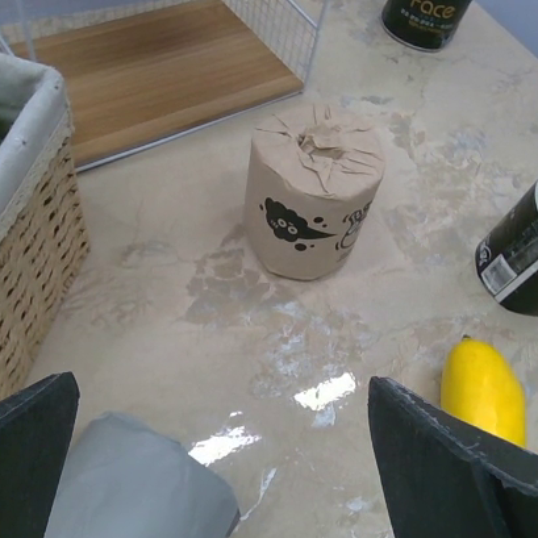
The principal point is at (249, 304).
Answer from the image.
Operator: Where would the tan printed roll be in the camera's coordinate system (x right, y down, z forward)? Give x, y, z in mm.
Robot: (48, -79, 374)
